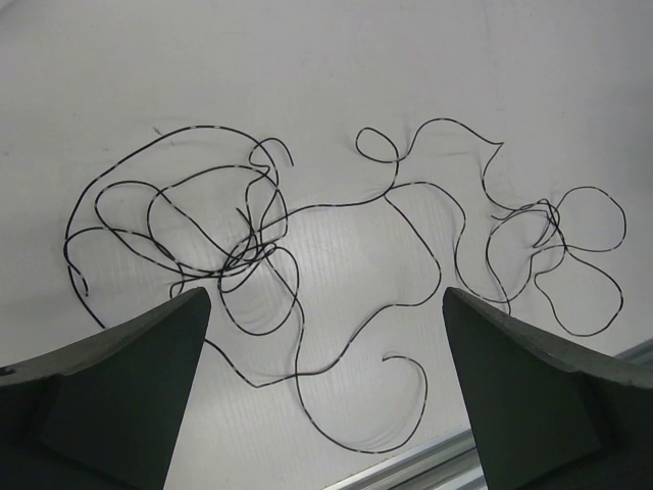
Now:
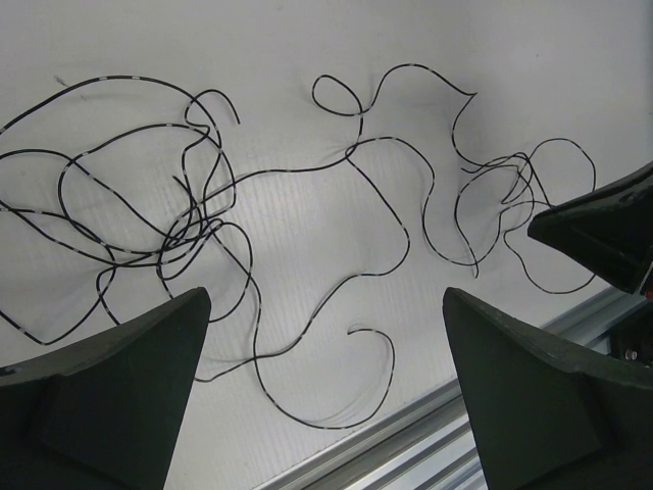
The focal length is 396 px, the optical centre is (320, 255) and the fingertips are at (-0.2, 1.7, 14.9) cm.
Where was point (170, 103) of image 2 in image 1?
[239, 148]
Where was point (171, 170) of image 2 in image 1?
[235, 203]
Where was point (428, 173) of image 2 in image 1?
[460, 214]
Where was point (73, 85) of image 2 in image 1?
[167, 133]
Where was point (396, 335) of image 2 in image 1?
[428, 365]
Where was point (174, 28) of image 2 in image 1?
[247, 89]
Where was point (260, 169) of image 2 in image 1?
[309, 204]
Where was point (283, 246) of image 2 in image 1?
[325, 273]
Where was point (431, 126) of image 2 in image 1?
[461, 172]
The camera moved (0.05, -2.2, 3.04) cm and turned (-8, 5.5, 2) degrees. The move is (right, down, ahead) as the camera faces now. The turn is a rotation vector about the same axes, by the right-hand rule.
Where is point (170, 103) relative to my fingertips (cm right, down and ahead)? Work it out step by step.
In image 1: (239, 148)
Lens distortion: small
With the camera's turn undone = (239, 148) rotated by (8, -5.5, -2) degrees = (188, 86)
Disparity in x = 188 − 170 = 18 px
Pixels from centre = 188 − 320 = -132 px
Depth = (focal length × move right − pixels from centre × move ahead) / disparity = (396 × 0.05 − (-132) × 3.04) / 18 = (19.8 − (-401.28)) / 18 = 421.08 / 18 = 23.4 cm
Right of the camera = (x − centre x) × depth / focal length = (170 − 320) × 23.4 / 396 = -8.9 cm
Down from the camera = (y − centre y) × depth / focal length = (103 − 255) × 23.4 / 396 = -9.0 cm
Offset = (right, down, depth) − fingertips = (-8.9, -9.0, 23.4) − (-0.2, 1.7, 14.9) = (-8.7, -10.7, 8.5) cm
Would the fingertips close on that exact spot? no
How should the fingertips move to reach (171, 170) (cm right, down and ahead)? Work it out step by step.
In image 1: (235, 203)
Lens distortion: small
With the camera's turn undone = (235, 203) rotated by (8, -5.5, -2) degrees = (188, 147)
Disparity in y = 147 − 170 = -23 px
Pixels from centre = 147 − 255 = -108 px
Depth = (focal length × move down − pixels from centre × move ahead) / disparity = (396 × (-2.2) − (-108) × 3.04) / (-23) = (-871.2 − (-328.32)) / (-23) = -542.88 / (-23) = 23.6 cm
Right of the camera = (x − centre x) × depth / focal length = (171 − 320) × 23.6 / 396 = -8.9 cm
Down from the camera = (y − centre y) × depth / focal length = (170 − 255) × 23.6 / 396 = -5.1 cm
Offset = (right, down, depth) − fingertips = (-8.9, -5.1, 23.6) − (-0.2, 1.7, 14.9) = (-8.7, -6.8, 8.7) cm
Would the fingertips close on that exact spot? no
